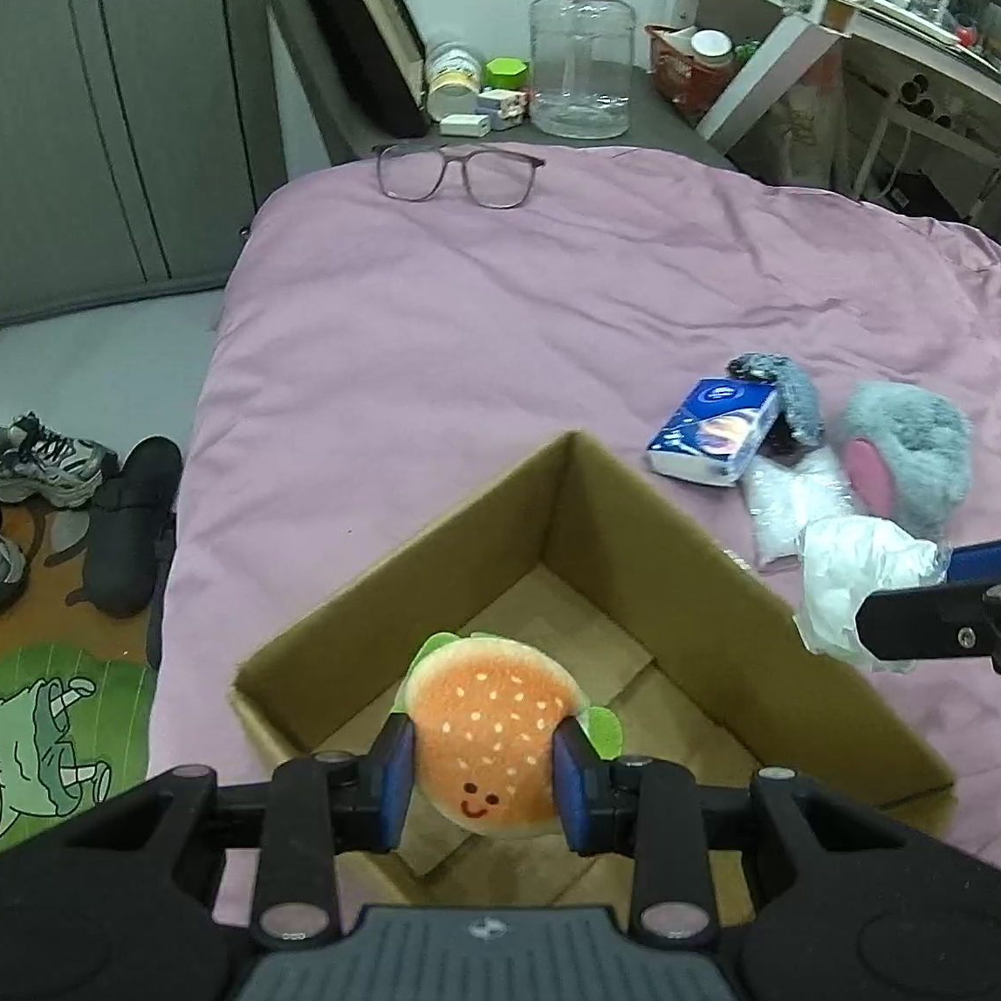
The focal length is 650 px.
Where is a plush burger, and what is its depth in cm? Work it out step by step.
Position in the image: (492, 739)
Edge pixels: (438, 812), (551, 658)
Span in pixels = √((551 - 438)² + (812 - 658)²) = 191 px
Actual span ≈ 4.6 cm
Distance = focal length · actual span / span in pixels = 650 · 4.6 / 191 = 15.7 cm
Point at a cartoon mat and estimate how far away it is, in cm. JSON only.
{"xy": [12, 753], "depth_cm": 66.9}
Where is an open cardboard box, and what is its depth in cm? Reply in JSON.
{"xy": [631, 552], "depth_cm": 25.2}
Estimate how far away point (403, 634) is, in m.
0.254
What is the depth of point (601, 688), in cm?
28.1
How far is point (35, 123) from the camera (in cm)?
73.1
